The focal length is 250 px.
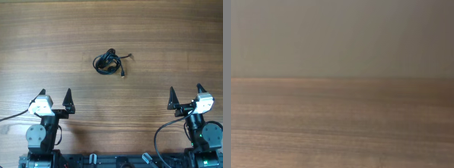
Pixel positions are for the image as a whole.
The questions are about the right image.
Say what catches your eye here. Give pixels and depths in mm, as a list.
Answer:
- plain pale wall [294, 11]: 556 mm

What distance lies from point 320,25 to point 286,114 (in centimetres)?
23.0

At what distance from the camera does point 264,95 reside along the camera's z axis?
0.528 meters

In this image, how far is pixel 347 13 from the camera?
1.863 feet

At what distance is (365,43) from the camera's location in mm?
601

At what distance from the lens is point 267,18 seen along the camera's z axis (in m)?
0.556

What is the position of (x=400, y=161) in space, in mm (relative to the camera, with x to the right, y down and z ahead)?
(80, 110, 370)

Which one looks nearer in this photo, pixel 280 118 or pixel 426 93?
pixel 280 118

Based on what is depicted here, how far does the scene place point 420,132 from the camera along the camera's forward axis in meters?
0.438

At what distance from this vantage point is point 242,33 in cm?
56.7

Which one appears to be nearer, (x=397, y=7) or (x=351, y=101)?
(x=351, y=101)

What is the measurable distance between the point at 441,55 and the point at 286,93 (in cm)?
36.8

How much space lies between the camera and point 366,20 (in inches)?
22.76

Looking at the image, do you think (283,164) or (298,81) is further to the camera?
(298,81)

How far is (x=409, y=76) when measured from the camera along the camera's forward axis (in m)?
0.644

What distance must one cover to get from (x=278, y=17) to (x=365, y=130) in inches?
12.66

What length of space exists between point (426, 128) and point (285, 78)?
13.36 inches

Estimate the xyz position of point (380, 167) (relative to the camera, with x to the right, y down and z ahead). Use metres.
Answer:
(0.051, 0.116, 0.355)
